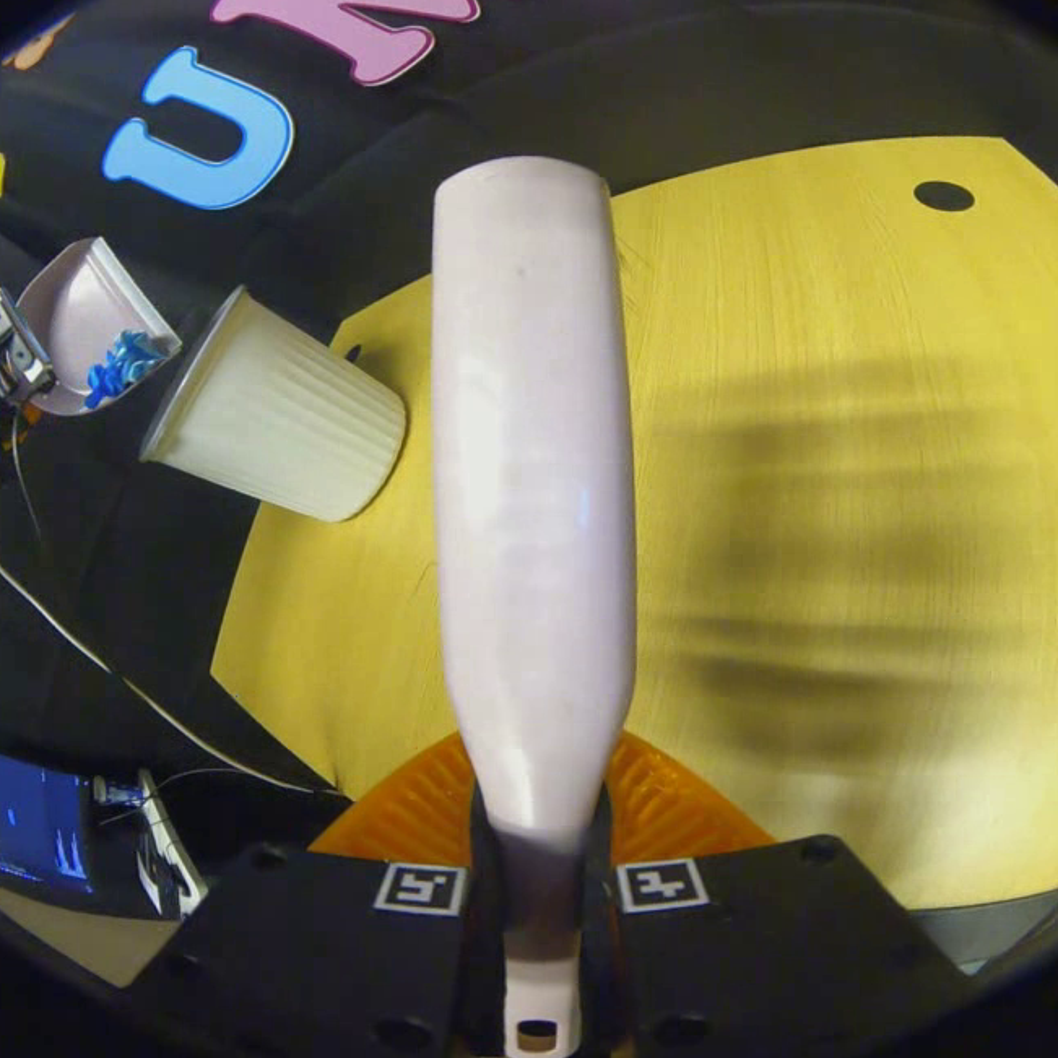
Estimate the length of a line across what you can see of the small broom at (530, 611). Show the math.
Actual size ~ 3.5 cm
Opposite edges: (440, 615), (636, 607)
Size in pixels = sqrt((636 - 440)**2 + (615 - 607)**2) = 196 px
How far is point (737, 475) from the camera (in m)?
0.286
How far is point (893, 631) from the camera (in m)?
0.202
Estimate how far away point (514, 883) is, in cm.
9.4
